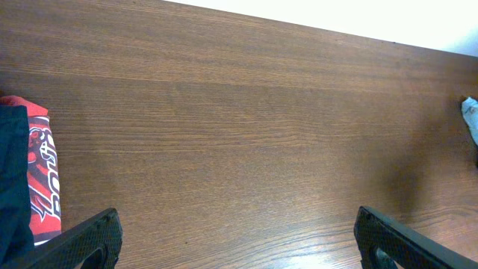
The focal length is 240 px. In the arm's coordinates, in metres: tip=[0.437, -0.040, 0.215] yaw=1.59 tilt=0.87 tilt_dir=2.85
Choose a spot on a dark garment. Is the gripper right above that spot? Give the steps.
Dark garment: pixel (16, 232)
Where the gripper would land: (174, 223)
Error right in the picture: about -0.128 m
Error up in the picture: about -0.009 m
Picture right, in the arm's axes = (cos(yaw), sin(yaw)) = (cos(1.59), sin(1.59)) = (-0.019, 1.000)
Picture up, in the arm's axes = (-sin(yaw), cos(yaw)) = (-1.000, -0.019)
Move = error right * picture right + error up * picture up = -0.128 * (-0.019, 1.000) + (-0.009) * (-1.000, -0.019) = (0.011, -0.128) m
Target = tip + move = (0.437, -0.040) + (0.011, -0.128) = (0.448, -0.168) m
Distance to move = sqrt(0.011^2 + (-0.128)^2) = 0.128 m
Lined up (within 0.02 m)? 0.128 >= 0.02, so no
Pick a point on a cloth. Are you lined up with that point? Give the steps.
Cloth: pixel (42, 174)
Where the gripper would land: (174, 223)
Error right in the picture: about -0.135 m
Error up in the picture: about 0.043 m
Picture right, in the arm's axes = (cos(yaw), sin(yaw)) = (cos(1.59), sin(1.59)) = (-0.019, 1.000)
Picture up, in the arm's axes = (-sin(yaw), cos(yaw)) = (-1.000, -0.019)
Move = error right * picture right + error up * picture up = -0.135 * (-0.019, 1.000) + 0.043 * (-1.000, -0.019) = (-0.040, -0.136) m
Target = tip + move = (0.437, -0.040) + (-0.040, -0.136) = (0.397, -0.176) m
Distance to move = sqrt((-0.040)^2 + (-0.136)^2) = 0.142 m
Lined up (within 0.02 m)? 0.142 >= 0.02, so no
